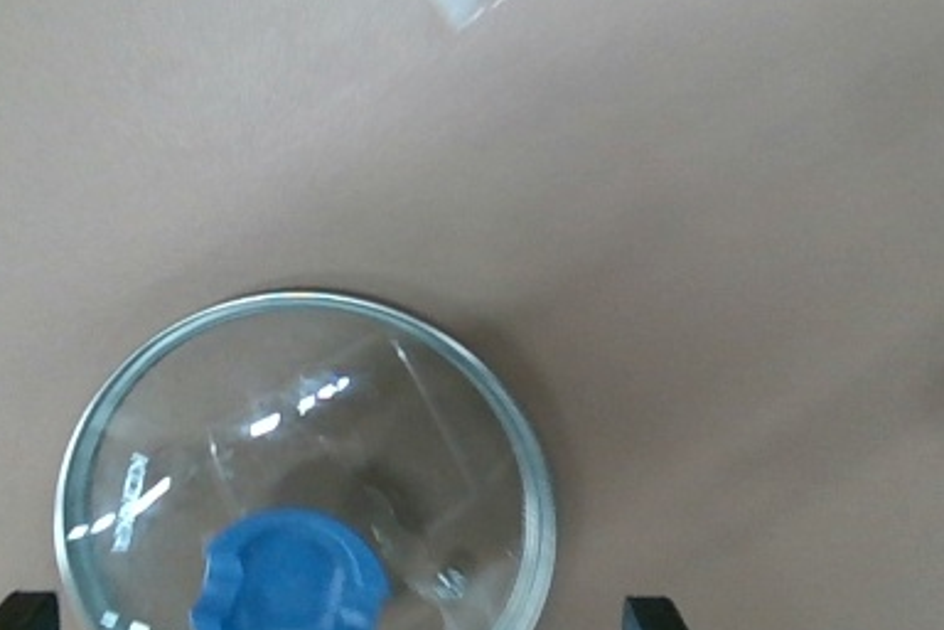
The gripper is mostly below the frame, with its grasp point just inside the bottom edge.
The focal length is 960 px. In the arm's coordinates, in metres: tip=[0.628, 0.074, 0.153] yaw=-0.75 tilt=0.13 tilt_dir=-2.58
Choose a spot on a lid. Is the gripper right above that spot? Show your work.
Lid: pixel (306, 552)
Going straight down, the gripper lands at: (389, 342)
Gap right in the image: about -0.023 m
Gap up in the image: about -0.046 m
Image right, in the arm's axes = (cos(yaw), sin(yaw)) = (cos(-0.75), sin(-0.75)) = (0.732, -0.682)
Image up, in the arm's axes = (-sin(yaw), cos(yaw)) = (0.682, 0.732)
Move = gap right * image right + gap up * image up = -0.023 * (0.732, -0.682) + (-0.046) * (0.682, 0.732) = (-0.048, -0.018) m
Target = tip + move = (0.628, 0.074) + (-0.048, -0.018) = (0.580, 0.056) m
Length of the move = sqrt((-0.048)^2 + (-0.018)^2) = 0.051 m
Lined up (within 0.02 m)? 0.051 >= 0.02, so no
